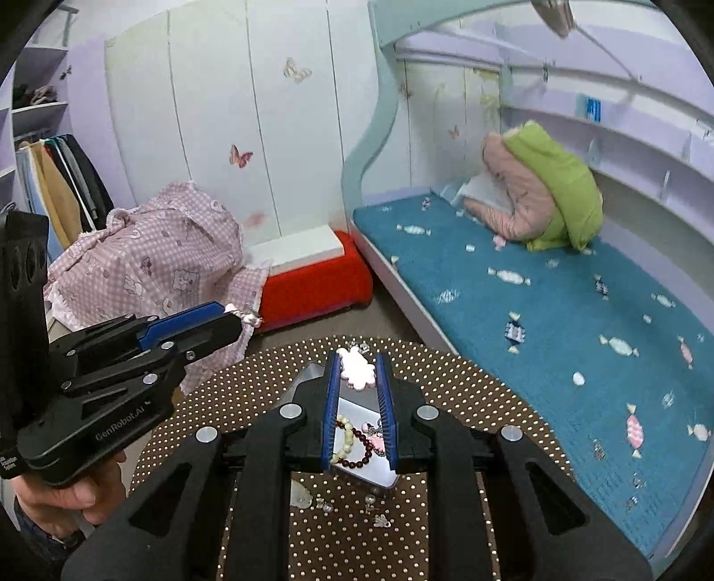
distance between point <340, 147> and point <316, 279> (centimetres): 70.7
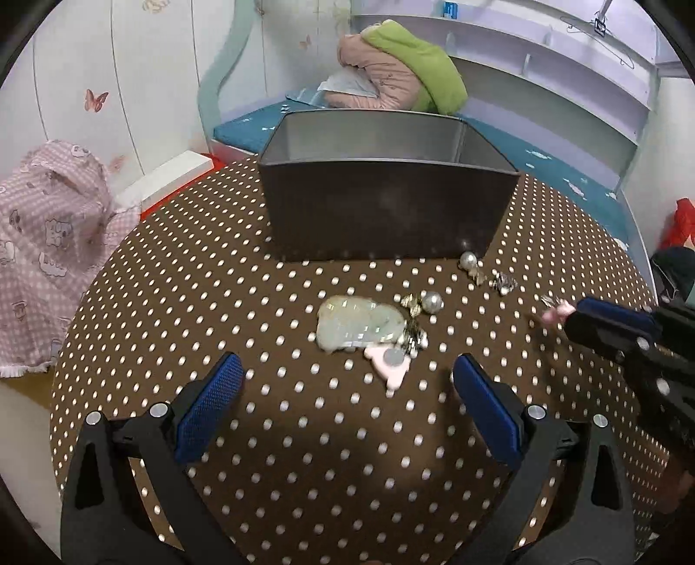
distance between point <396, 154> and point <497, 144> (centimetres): 123.7
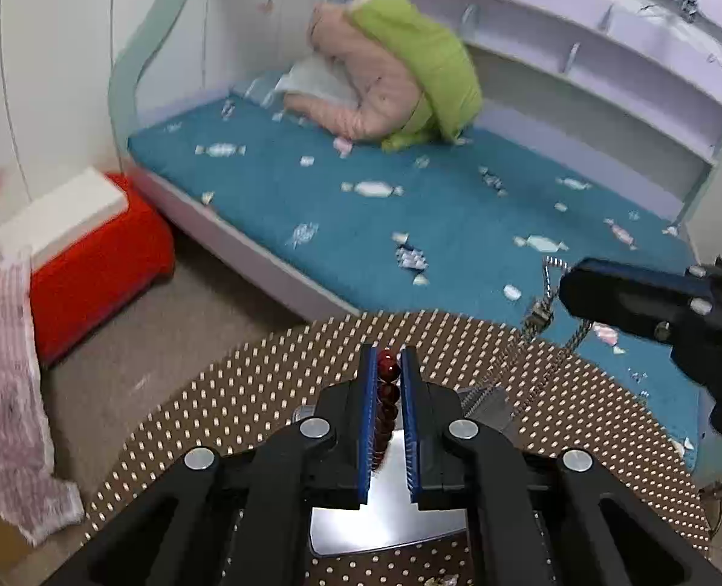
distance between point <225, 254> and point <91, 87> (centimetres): 77.9
